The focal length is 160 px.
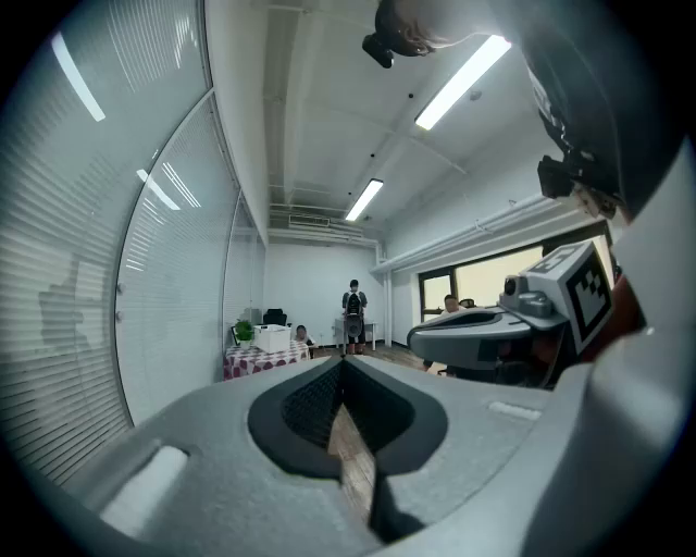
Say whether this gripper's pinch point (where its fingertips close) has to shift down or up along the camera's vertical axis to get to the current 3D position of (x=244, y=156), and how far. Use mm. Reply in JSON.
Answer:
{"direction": "up", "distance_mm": 1349}

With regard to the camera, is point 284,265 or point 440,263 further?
point 284,265

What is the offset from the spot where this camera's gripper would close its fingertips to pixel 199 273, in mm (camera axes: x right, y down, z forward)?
(-1029, -66, 831)

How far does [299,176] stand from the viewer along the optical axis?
283.1cm

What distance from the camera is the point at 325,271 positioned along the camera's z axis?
4.272 m

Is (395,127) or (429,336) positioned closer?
(429,336)

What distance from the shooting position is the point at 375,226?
433.2 cm

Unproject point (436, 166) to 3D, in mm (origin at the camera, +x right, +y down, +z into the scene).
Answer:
(1629, -1915, 2365)

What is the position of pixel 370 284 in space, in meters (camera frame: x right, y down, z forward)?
(0.744, 0.260, 4.642)

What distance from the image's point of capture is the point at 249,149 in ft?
4.824

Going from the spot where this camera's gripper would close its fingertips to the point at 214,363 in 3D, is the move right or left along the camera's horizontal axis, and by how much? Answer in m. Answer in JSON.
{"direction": "left", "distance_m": 1.110}

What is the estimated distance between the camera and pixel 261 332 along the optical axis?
4.650ft

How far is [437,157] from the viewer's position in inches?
85.21

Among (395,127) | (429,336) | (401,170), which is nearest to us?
(429,336)

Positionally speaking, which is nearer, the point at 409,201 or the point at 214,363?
the point at 214,363

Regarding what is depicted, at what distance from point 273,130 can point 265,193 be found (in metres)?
1.200

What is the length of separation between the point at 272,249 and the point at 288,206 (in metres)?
1.167

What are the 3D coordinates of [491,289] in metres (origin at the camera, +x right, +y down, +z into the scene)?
(2.482, 0.246, 2.233)

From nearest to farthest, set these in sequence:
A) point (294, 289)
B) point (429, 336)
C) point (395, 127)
point (429, 336), point (395, 127), point (294, 289)

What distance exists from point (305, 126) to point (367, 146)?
3.263ft

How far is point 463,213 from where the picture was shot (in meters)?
2.268

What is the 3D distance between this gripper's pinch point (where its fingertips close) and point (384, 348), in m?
4.259

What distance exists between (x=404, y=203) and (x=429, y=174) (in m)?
0.987

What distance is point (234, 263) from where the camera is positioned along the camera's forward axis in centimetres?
165.4

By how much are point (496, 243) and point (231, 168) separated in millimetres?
3566

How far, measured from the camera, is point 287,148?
2.026m

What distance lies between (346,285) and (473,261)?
3.005 m
